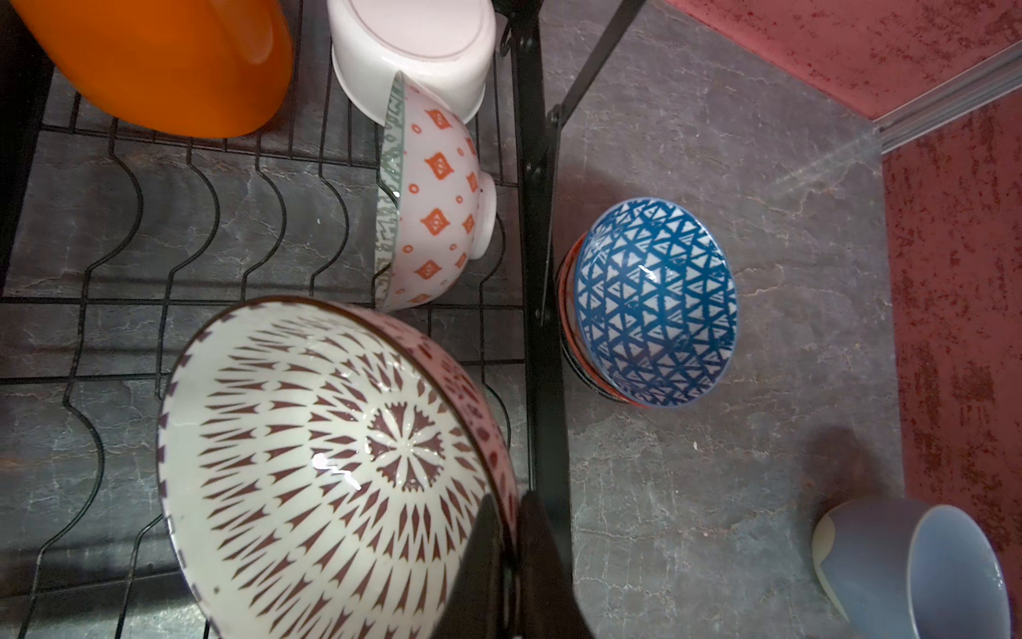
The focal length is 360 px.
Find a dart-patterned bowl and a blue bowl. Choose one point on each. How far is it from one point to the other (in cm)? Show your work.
Dart-patterned bowl: pixel (331, 459), depth ~ 13.9 cm
Blue bowl: pixel (658, 304), depth ~ 26.0 cm
Difference in the image plane ~ 18.7 cm
Depth difference = 26.0 - 13.9 = 12.1 cm
Total distance = sqrt(difference in the image plane**2 + depth difference**2) = sqrt(18.7**2 + 12.1**2) = 22.3 cm
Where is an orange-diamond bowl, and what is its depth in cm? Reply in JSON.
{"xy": [437, 211], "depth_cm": 16.3}
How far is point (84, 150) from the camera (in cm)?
21.6
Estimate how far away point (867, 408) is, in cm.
37.9
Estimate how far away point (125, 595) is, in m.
0.184
